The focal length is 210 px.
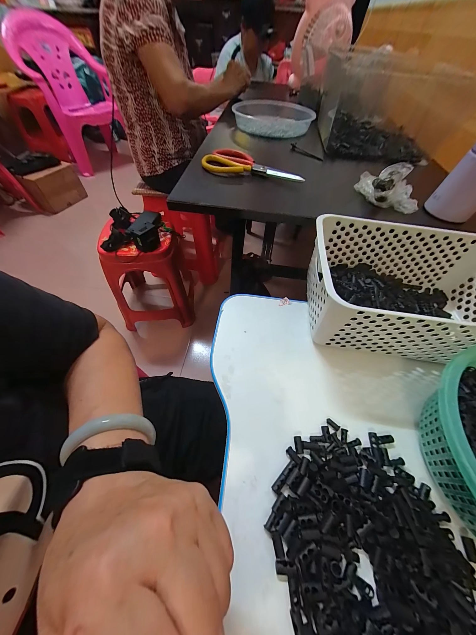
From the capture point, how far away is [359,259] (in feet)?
1.32

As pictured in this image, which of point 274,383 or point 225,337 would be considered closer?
point 274,383

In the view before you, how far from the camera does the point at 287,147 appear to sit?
1.920 feet

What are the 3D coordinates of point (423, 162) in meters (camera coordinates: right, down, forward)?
(0.483, -0.404, 0.549)

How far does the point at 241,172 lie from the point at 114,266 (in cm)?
58.0

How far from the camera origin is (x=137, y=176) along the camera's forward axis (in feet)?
6.32

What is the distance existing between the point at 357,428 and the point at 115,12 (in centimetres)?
112.6

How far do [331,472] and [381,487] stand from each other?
0.06 meters

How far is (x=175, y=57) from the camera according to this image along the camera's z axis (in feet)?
1.88

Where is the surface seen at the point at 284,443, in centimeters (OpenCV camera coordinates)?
(5.6, 15.0, 25.1)

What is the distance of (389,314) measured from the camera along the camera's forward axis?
0.781 ft

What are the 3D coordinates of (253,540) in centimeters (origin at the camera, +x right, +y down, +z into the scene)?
(1.5, 21.5, 20.4)

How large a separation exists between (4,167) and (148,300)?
151.0 centimetres

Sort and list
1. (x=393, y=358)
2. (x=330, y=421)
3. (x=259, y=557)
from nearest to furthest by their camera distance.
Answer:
(x=259, y=557) → (x=330, y=421) → (x=393, y=358)

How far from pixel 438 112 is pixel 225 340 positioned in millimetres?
1022

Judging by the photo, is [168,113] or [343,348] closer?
[343,348]

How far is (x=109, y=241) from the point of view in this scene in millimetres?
732

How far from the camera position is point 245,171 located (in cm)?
43.6

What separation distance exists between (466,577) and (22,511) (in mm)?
383

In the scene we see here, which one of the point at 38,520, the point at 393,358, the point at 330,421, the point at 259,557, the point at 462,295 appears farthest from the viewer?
the point at 462,295

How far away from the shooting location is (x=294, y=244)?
56.86 inches

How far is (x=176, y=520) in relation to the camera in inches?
4.00
